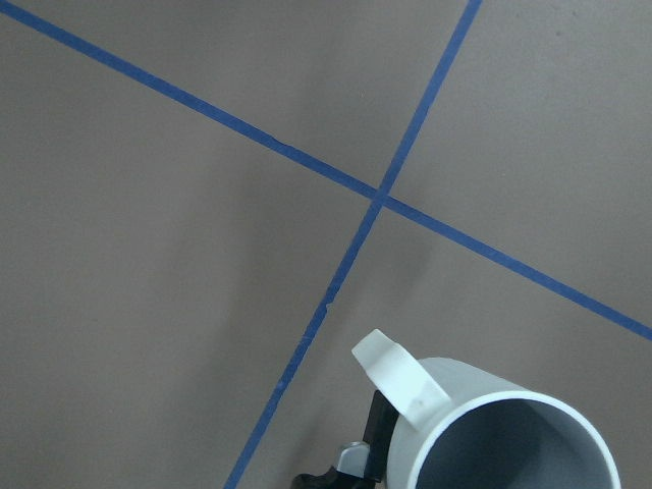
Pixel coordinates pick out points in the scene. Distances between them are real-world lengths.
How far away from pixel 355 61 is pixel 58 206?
27.1 centimetres

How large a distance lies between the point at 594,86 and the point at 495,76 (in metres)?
0.085

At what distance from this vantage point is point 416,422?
15.8 cm

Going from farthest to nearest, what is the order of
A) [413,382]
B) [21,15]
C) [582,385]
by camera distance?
[582,385] > [21,15] > [413,382]

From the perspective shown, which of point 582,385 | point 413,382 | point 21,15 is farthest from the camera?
point 582,385

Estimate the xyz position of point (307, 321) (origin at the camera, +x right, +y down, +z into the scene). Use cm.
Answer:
(-1.7, 6.4, 41.0)

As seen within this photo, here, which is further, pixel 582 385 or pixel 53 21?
pixel 582 385

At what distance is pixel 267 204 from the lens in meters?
0.397

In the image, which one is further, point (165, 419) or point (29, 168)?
point (165, 419)

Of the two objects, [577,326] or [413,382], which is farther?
[577,326]

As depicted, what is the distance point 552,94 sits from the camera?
1.298 ft

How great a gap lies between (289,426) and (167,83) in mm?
310

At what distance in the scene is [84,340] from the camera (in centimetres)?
40.5

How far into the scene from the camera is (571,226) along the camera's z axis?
409mm

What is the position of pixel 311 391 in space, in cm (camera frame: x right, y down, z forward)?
(-1.3, 12.7, 41.8)

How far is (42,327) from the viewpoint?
40.2cm

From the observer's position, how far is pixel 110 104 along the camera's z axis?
0.383 m

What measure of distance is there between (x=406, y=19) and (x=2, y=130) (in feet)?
1.116

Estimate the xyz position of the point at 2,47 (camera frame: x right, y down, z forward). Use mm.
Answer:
(-258, -160, 375)

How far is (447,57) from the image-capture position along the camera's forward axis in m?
0.389

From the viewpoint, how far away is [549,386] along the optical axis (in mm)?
426

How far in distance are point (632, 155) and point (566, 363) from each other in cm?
18.9

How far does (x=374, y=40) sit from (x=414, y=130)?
0.262 ft
